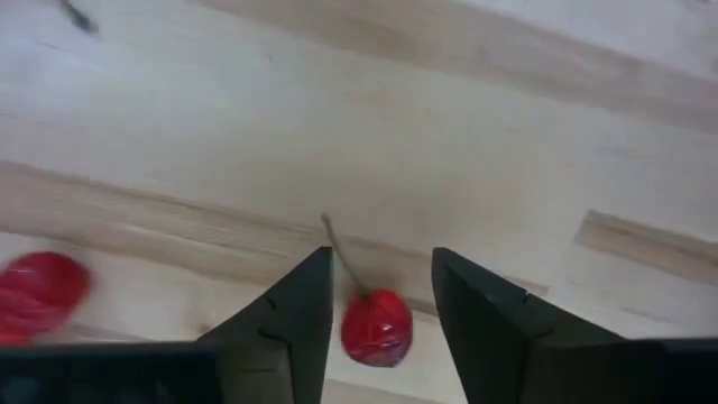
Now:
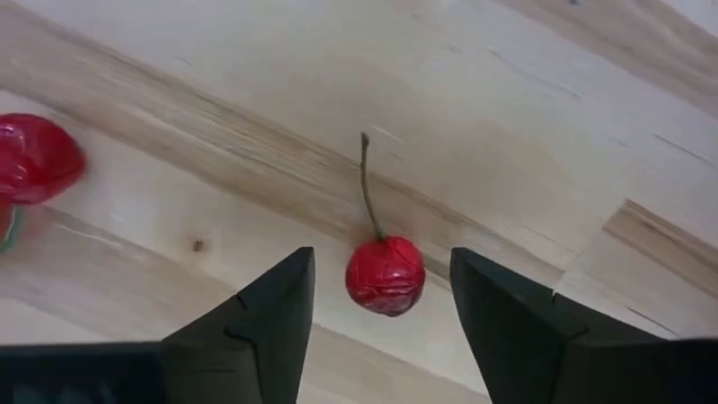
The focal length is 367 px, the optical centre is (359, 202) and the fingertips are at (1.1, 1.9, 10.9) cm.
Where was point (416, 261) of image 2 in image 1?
[401, 310]
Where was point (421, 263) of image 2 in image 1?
[407, 310]
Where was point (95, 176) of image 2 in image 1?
[101, 289]
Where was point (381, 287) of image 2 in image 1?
[374, 343]
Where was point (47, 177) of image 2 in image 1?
[62, 302]
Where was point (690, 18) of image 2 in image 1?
[596, 43]
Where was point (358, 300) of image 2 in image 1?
[357, 358]
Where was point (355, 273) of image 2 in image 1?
[348, 334]
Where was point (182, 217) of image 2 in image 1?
[183, 306]
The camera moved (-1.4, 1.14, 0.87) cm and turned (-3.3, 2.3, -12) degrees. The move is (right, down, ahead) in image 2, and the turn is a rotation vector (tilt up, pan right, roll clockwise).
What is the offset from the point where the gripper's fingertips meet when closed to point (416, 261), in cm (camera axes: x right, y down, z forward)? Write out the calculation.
Match in image 1: (401, 310)
Lens distortion: small
Corrected for the turn = (401, 310) rotated by (3.3, -2.3, 12) degrees = (365, 292)
Disparity in x = 365 - 416 = -51 px
Pixels from centre = 365 - 359 = 6 px
Depth = (focal length · move right - pixels from centre · move ahead) / disparity = (367 · (-1.4) - 6 · 0.87) / (-51) = (-513.8 - 5.22) / (-51) = -519.02 / (-51) = 10.2 cm
Right of the camera = (x - centre x) · depth / focal length = (416 - 359) · 10.2 / 367 = 1.6 cm
Down from the camera = (y - centre y) · depth / focal length = (261 - 202) · 10.2 / 367 = 1.6 cm
From the fingertips = (right, down, depth) - fingertips = (1.6, 1.6, 10.2) - (1.1, 1.9, 10.9) = (0.5, -0.3, -0.7) cm
Between the fingers? yes
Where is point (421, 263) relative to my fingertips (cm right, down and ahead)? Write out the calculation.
Match in image 1: (407, 310)
Lens distortion: small
Corrected for the turn = (407, 310) rotated by (3.3, -2.3, 12) degrees = (371, 293)
Disparity in x = 371 - 421 = -50 px
Pixels from centre = 371 - 359 = 12 px
Depth = (focal length · move right - pixels from centre · move ahead) / disparity = (367 · (-1.4) - 12 · 0.87) / (-50) = (-513.8 - 10.44) / (-50) = -524.24 / (-50) = 10.5 cm
Right of the camera = (x - centre x) · depth / focal length = (421 - 359) · 10.5 / 367 = 1.8 cm
Down from the camera = (y - centre y) · depth / focal length = (263 - 202) · 10.5 / 367 = 1.7 cm
From the fingertips = (right, down, depth) - fingertips = (1.8, 1.7, 10.5) - (1.1, 1.9, 10.9) = (0.7, -0.2, -0.4) cm
Between the fingers? yes
